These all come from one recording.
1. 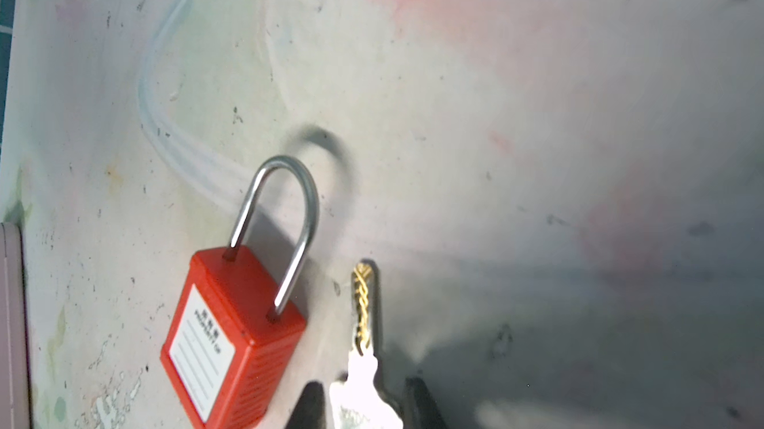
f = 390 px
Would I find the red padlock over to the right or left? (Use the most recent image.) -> Left.
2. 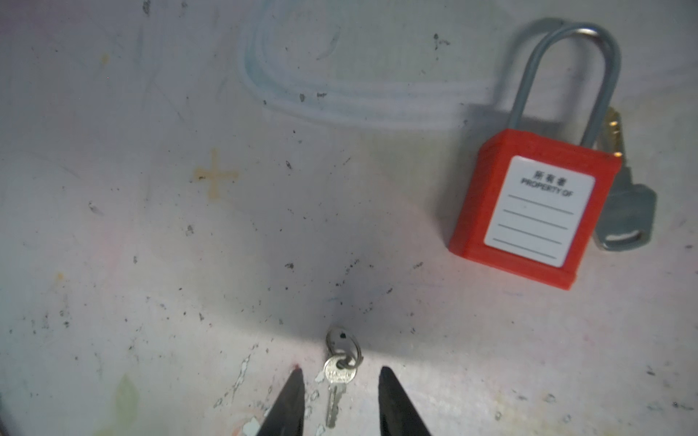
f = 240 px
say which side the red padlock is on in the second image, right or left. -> Right.
